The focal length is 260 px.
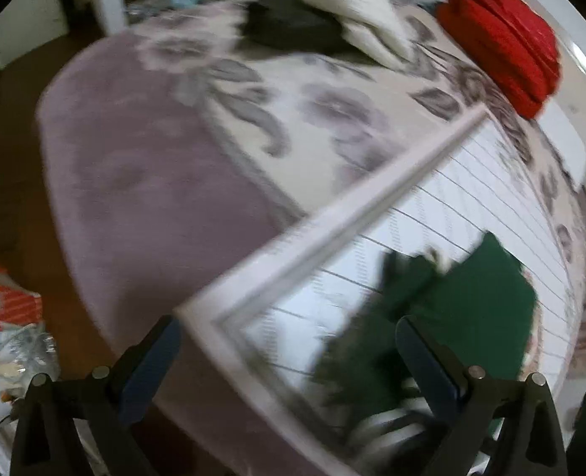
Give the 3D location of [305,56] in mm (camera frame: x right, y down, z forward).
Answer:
(23, -323, 377)

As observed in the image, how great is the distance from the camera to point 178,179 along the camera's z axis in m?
0.267

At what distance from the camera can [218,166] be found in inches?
11.11

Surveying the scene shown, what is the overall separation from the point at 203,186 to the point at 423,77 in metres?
0.543

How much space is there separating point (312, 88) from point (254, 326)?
1.129 ft

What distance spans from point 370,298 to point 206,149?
256mm

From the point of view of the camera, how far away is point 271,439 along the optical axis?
0.684ft

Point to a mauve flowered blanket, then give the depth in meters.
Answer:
(153,174), 0.260 meters

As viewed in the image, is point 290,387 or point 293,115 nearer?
point 290,387

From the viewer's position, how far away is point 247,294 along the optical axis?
9.52 inches

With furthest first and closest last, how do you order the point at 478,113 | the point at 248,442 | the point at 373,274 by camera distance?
the point at 478,113, the point at 373,274, the point at 248,442

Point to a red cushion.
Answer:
(505, 41)

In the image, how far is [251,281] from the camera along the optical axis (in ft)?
0.812

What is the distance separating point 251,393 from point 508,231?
52.4cm

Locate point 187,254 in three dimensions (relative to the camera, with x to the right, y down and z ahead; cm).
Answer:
(-10.8, 1.6, 24.9)

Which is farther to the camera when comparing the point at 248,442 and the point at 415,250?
the point at 415,250

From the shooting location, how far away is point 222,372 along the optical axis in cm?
21.8

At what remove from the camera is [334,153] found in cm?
32.4

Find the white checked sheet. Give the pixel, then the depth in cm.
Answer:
(434,216), 33.2 cm

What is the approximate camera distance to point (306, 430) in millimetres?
219

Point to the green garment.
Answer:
[475, 301]
